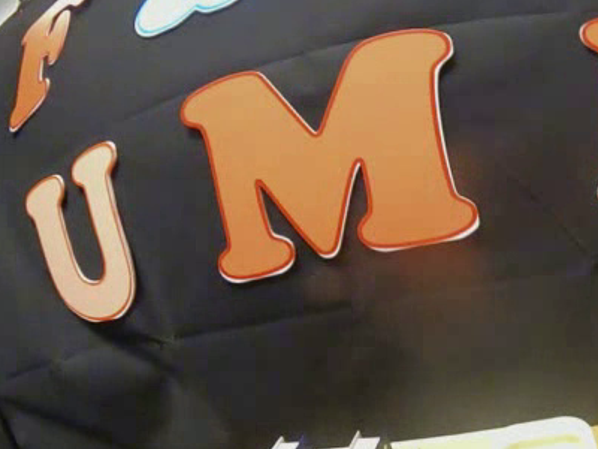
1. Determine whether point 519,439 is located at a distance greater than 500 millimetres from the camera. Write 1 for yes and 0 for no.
0
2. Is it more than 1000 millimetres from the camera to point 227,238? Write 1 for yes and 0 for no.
0
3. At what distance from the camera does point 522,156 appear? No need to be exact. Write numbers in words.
five hundred fifty-five millimetres
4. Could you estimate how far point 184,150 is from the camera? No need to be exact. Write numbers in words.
seven hundred one millimetres
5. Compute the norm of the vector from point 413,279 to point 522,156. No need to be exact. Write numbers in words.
two hundred thirty-two millimetres
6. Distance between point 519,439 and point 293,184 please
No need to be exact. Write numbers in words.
four hundred fifty millimetres
